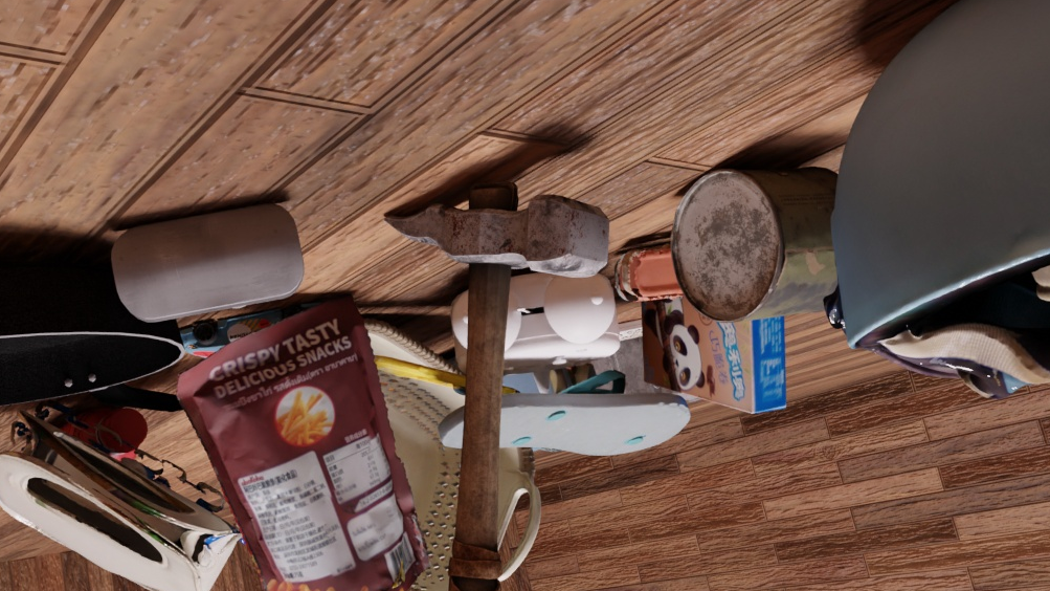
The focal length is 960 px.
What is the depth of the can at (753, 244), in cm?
57.8
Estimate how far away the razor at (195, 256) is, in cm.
51.3
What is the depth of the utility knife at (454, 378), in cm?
73.1
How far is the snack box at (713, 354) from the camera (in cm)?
76.8
